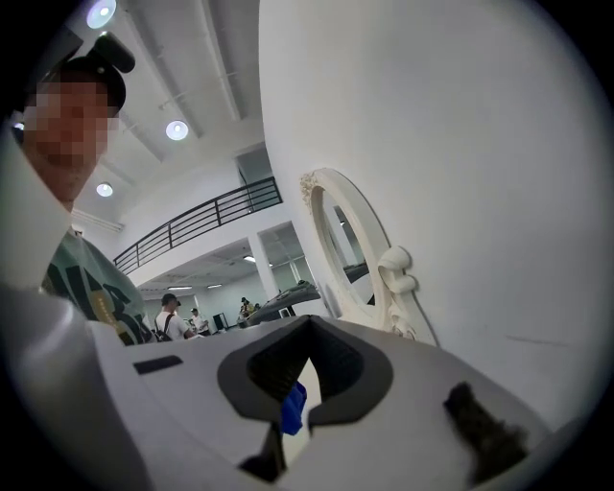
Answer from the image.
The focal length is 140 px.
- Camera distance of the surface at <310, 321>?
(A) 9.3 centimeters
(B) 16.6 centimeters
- A
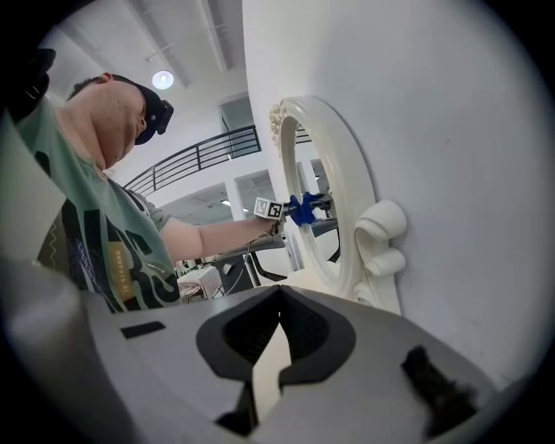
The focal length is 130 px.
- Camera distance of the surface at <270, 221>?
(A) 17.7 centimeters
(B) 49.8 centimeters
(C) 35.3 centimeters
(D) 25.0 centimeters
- B
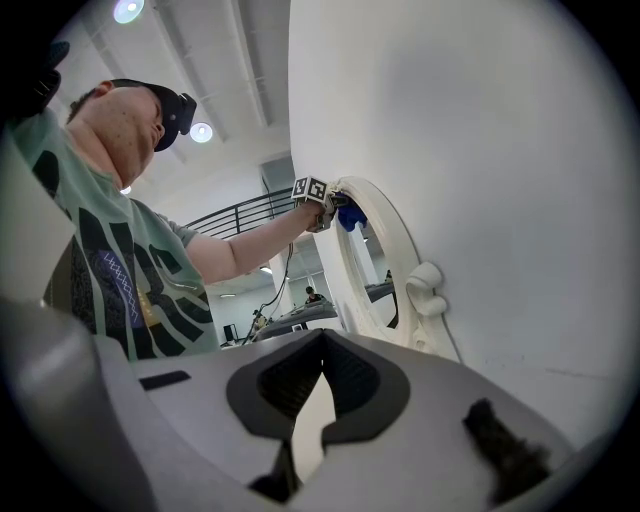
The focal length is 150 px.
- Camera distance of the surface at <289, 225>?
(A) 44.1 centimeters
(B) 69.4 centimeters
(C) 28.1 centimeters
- A
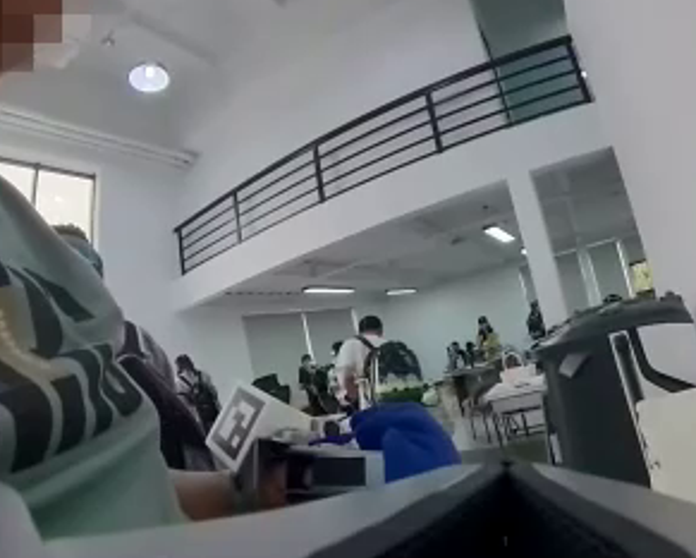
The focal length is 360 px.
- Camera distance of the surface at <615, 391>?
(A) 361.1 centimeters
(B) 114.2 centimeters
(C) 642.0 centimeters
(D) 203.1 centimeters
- B
